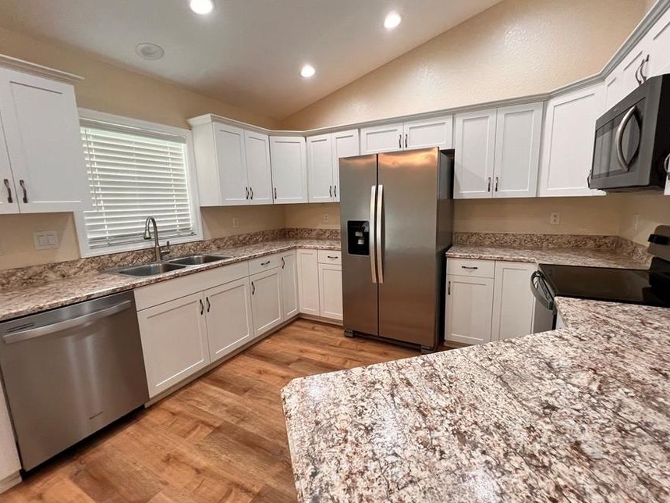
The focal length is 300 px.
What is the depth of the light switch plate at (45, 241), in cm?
204.1
